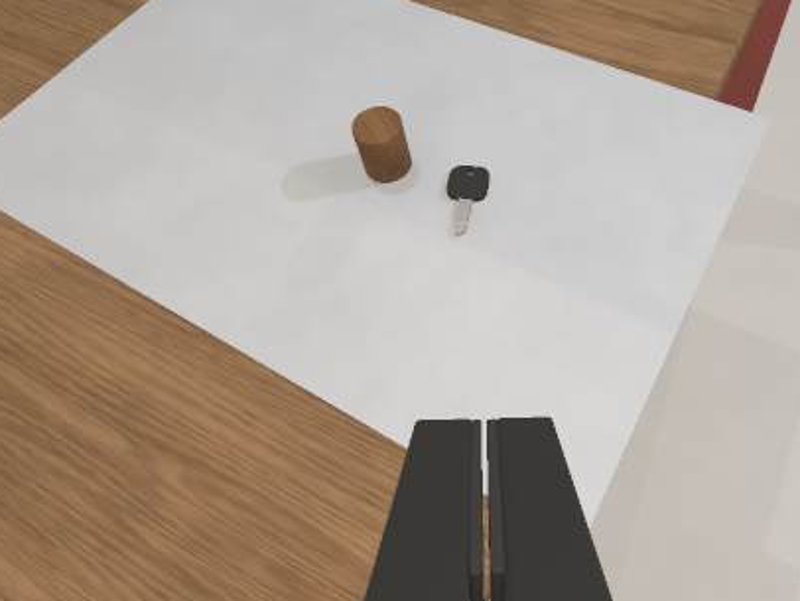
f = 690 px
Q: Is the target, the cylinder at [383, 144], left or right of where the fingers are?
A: left
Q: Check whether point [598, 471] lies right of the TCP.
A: yes
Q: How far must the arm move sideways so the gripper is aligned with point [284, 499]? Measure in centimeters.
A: left 9.0 centimeters
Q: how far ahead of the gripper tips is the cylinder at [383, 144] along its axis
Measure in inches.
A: about 11.9 inches
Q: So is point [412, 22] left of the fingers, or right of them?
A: left
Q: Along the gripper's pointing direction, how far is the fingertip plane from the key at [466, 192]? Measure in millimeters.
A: about 314 millimeters
